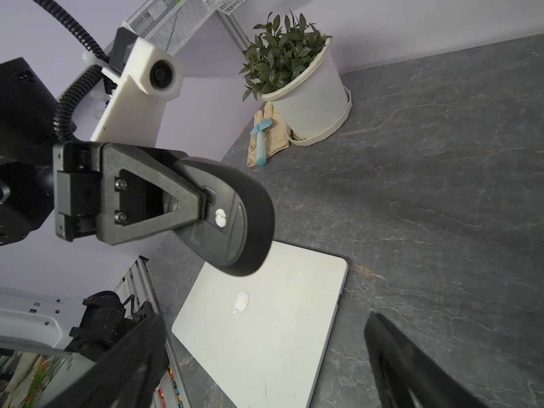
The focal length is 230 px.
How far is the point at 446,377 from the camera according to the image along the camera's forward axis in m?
0.069

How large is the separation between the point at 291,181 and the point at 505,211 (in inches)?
12.30

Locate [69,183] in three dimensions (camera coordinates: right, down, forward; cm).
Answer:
(-12.3, -1.2, 13.3)

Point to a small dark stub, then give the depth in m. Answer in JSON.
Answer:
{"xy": [208, 193], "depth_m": 0.132}

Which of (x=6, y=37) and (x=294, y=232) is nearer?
(x=294, y=232)

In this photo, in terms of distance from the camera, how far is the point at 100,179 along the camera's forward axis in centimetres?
14.7

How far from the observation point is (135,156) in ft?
0.466

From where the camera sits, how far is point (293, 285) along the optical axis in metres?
0.342

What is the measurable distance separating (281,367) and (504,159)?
0.358 metres

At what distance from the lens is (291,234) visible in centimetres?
40.8

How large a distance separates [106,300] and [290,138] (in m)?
0.500

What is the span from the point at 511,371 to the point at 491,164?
0.674 ft

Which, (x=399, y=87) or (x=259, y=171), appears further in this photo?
(x=259, y=171)

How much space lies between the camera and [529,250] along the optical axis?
0.754 ft

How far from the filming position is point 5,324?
319 millimetres

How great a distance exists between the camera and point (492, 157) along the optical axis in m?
0.290

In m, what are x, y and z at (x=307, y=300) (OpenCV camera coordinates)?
(0.048, 0.122, 0.316)

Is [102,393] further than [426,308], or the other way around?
[426,308]
